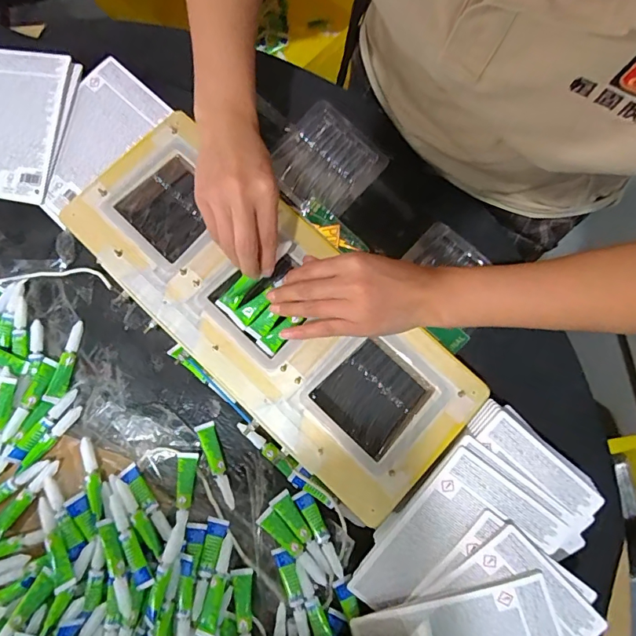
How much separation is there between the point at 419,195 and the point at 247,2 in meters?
0.243

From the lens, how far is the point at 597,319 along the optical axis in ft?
1.139

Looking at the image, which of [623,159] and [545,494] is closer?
[623,159]

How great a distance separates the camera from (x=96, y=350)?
45.9cm

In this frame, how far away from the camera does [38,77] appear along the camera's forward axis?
19.36 inches

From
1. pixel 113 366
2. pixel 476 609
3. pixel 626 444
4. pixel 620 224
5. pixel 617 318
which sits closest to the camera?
pixel 617 318

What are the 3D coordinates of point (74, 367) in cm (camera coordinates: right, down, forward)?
(-24.4, 5.0, 45.0)

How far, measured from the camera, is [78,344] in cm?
45.6

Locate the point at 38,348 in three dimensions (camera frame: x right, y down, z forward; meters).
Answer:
(-0.280, 0.030, 0.451)

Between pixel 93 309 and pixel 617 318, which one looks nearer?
pixel 617 318

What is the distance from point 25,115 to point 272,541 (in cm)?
51.8

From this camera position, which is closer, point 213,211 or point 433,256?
point 213,211

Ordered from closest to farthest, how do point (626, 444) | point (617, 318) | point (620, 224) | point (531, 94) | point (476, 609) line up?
point (531, 94) → point (617, 318) → point (476, 609) → point (620, 224) → point (626, 444)

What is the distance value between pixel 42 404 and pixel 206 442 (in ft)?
0.531

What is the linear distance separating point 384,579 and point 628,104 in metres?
0.398

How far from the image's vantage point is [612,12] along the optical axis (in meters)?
0.188

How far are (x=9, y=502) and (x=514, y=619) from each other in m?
0.457

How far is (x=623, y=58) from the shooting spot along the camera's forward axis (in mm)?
217

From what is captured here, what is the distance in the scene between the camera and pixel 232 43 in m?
0.375

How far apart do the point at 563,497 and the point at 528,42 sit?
35.3 cm

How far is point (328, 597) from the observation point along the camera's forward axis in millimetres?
408

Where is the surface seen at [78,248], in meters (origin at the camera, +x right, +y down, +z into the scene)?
(-0.251, -0.073, 0.471)

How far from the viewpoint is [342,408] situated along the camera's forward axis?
0.422m
